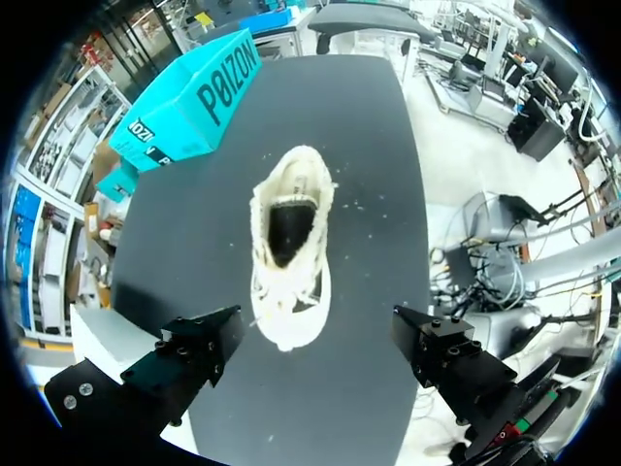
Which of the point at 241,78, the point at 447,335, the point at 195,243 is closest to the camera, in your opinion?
the point at 447,335

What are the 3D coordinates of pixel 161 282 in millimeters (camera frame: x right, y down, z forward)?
(-290, 83, 298)

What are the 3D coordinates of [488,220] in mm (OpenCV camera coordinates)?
(767, -80, 675)

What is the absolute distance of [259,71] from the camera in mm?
452

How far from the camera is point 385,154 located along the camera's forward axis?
31.2 centimetres

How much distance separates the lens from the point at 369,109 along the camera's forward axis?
0.349m

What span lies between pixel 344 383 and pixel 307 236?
0.204 metres

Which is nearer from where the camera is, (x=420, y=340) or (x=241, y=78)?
(x=420, y=340)

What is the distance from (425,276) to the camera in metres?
0.252

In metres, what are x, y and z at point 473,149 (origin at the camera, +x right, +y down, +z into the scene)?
(1.202, -0.685, 1.111)

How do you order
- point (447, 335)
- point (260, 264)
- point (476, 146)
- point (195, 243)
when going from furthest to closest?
1. point (476, 146)
2. point (195, 243)
3. point (260, 264)
4. point (447, 335)

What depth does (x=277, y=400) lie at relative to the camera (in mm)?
225

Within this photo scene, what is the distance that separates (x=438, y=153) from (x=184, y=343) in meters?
1.511

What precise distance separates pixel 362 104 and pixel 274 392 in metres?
0.539

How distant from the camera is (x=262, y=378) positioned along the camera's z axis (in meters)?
0.237

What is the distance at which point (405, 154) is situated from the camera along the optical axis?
309 mm

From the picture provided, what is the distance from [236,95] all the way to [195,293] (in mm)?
450

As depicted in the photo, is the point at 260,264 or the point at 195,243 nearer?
the point at 260,264

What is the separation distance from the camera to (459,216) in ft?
2.971

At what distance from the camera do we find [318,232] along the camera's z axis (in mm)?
196

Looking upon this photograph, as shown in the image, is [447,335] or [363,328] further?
[363,328]

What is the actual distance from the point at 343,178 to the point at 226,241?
0.683 feet

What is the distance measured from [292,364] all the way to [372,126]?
1.358 ft
